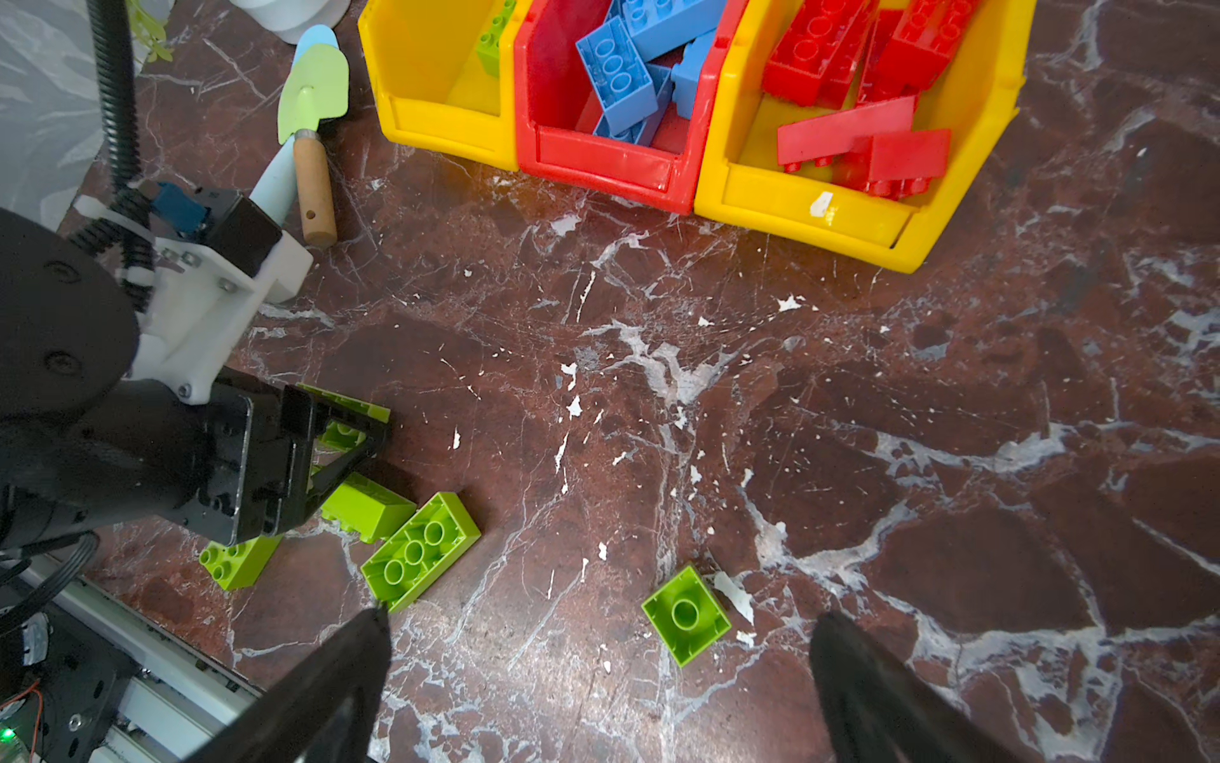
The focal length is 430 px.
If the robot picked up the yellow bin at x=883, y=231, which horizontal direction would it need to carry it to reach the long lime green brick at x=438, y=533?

Left

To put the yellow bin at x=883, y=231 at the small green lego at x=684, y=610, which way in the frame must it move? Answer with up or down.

Down

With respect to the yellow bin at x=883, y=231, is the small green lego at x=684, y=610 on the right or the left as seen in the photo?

Left

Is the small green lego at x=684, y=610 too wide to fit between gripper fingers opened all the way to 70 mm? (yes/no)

No

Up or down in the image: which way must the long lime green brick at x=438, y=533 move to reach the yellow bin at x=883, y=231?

Up

